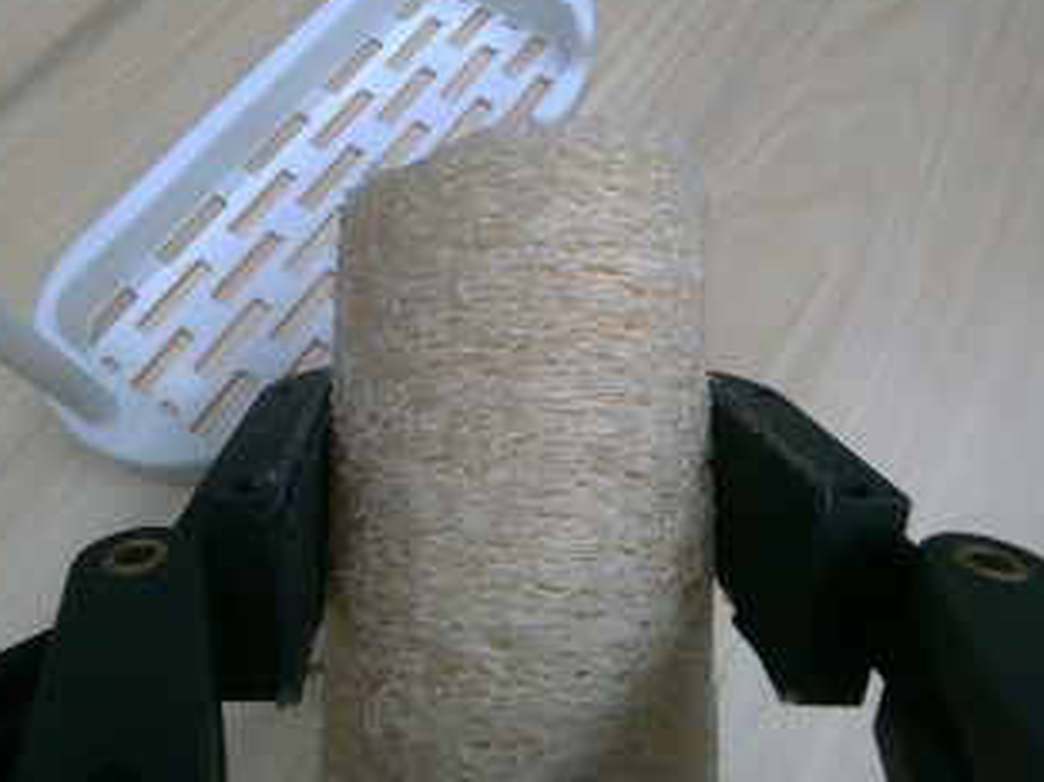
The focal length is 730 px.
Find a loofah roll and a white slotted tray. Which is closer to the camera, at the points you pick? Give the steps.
Loofah roll: at (515, 632), depth: about 6.1 cm
White slotted tray: at (186, 303), depth: about 17.1 cm
Compare the depths: 6.1 < 17.1
Answer: loofah roll
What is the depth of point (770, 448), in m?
0.07
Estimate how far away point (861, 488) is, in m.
0.07
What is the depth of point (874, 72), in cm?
20.2
